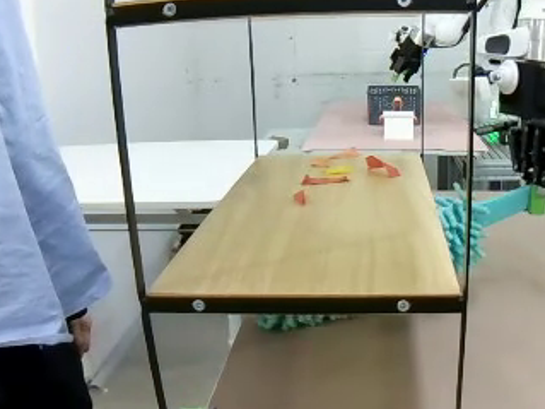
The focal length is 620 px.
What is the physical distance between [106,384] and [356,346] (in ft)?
6.049

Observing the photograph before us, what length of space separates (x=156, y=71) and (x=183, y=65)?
1.571 ft

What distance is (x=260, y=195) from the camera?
0.585 metres

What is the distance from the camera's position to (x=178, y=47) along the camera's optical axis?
3.353 metres

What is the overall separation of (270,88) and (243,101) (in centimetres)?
18.3

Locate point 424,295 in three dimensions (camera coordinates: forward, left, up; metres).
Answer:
(0.360, -0.091, -0.054)

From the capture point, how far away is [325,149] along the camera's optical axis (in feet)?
6.619

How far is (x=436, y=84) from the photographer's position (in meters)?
3.183

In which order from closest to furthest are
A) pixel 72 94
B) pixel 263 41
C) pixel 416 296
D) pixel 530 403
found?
pixel 416 296
pixel 530 403
pixel 72 94
pixel 263 41

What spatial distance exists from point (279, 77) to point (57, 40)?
72.19 inches

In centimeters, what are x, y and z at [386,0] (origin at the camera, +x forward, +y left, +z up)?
(31.2, -5.9, 10.8)

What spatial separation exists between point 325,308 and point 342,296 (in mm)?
13

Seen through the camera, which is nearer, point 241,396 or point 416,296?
point 416,296

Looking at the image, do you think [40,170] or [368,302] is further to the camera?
[40,170]

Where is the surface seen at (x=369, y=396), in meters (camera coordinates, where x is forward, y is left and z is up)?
(0.535, -0.086, -0.173)

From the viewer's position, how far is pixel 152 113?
114.21 inches

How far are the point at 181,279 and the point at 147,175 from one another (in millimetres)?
1041

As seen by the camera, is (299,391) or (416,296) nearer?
(416,296)

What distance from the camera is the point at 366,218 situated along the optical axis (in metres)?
0.508

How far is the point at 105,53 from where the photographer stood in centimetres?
236.0

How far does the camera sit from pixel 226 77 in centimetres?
364.4

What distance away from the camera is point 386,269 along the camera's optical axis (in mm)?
399

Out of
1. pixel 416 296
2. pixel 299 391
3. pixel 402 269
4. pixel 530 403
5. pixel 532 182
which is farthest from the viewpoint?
pixel 532 182
